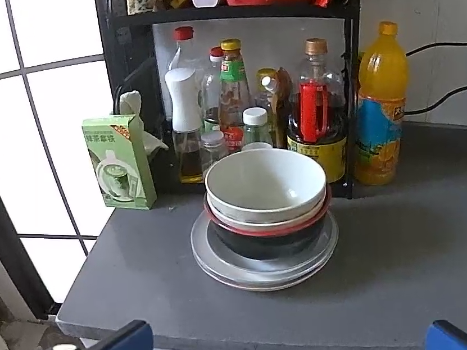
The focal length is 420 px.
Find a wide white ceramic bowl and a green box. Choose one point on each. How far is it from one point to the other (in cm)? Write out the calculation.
Wide white ceramic bowl: pixel (259, 185), depth ≈ 59.4 cm
Green box: pixel (116, 147), depth ≈ 61.7 cm
Difference across the image ≈ 24.4 cm
Depth difference = 61.7 − 59.4 = 2.3 cm
Total distance = √(difference across the image² + depth difference²) = √(24.4² + 2.3²) = 24.5 cm
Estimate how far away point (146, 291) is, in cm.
55.3
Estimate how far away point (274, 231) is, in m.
0.51
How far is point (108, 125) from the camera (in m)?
0.59
